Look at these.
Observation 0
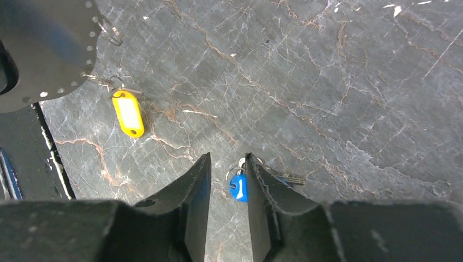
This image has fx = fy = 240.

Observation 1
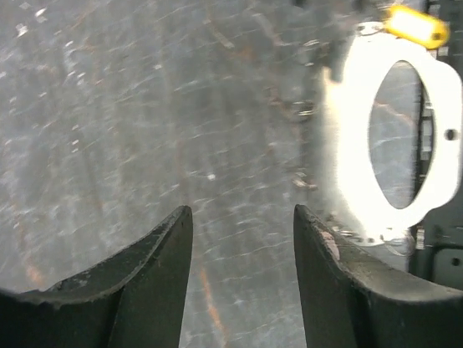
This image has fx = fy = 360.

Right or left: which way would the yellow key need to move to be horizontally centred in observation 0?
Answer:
Right.
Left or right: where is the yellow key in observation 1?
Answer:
Right.
